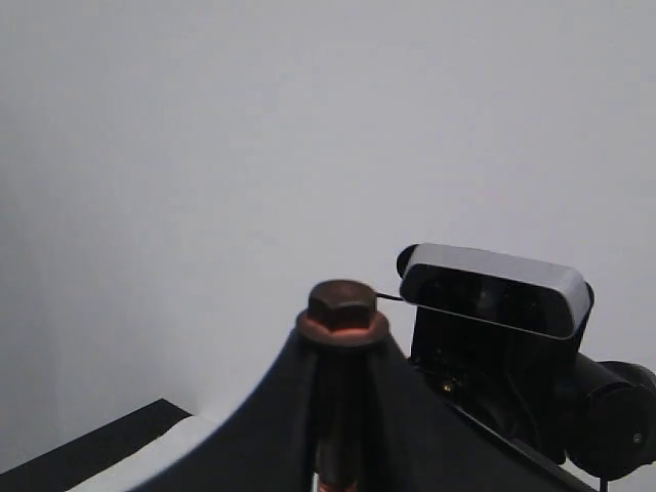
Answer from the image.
Report the point-to-point distance between point 335,352 and point 329,233. I need it in cm. Round it. Answer: 62cm.
Is point 335,352 less than 19cm out from the lens? Write 1 for yes and 0 for no. Answer: 1
Compare the depth of point 365,310 and point 352,42. Which is farther? Answer: Point 352,42.
